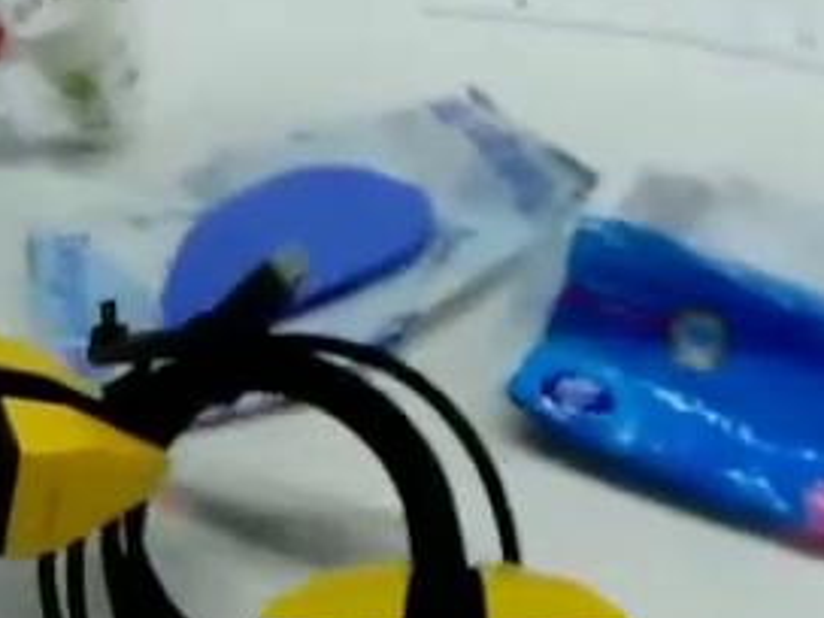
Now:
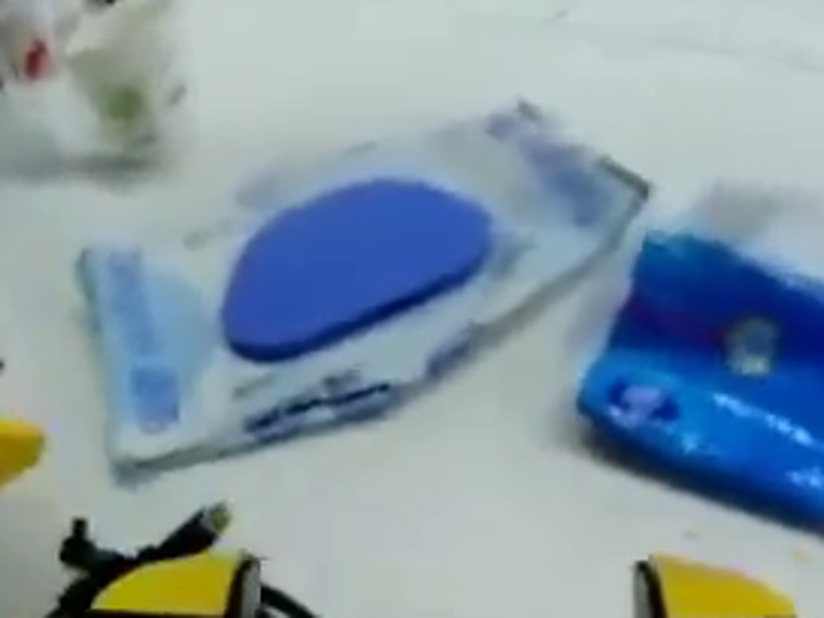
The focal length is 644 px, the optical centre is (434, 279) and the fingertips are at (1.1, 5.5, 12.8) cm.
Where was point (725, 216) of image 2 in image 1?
[661, 204]
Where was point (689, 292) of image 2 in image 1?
[628, 282]
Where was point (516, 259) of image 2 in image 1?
[455, 246]
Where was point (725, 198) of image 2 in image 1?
[660, 185]
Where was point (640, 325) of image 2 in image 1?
[580, 316]
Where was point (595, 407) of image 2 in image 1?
[526, 398]
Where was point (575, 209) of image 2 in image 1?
[517, 196]
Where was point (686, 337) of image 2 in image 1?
[628, 329]
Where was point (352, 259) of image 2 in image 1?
[292, 244]
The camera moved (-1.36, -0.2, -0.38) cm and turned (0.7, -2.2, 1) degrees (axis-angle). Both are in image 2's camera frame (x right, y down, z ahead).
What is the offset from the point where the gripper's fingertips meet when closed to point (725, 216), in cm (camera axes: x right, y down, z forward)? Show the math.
Match in image 1: (661, 204)
Lens distortion: too large to triangulate
Depth by eye ≈ 17.1 cm
Right of the camera ≈ 8.3 cm
Down from the camera ≈ -1.8 cm
From the fingertips = (right, down, depth) - fingertips = (8.3, -1.8, 17.1) - (1.1, 5.5, 12.8) = (7.2, -7.3, 4.3) cm
Is that point where the fingertips would close? no
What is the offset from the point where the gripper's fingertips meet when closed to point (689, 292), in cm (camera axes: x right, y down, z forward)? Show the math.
Match in image 1: (628, 282)
Lens distortion: too large to triangulate
Depth by eye ≈ 18.3 cm
Right of the camera ≈ 7.6 cm
Down from the camera ≈ 0.4 cm
From the fingertips = (right, down, depth) - fingertips = (7.6, 0.4, 18.3) - (1.1, 5.5, 12.8) = (6.5, -5.1, 5.5) cm
Is that point where the fingertips would close? no
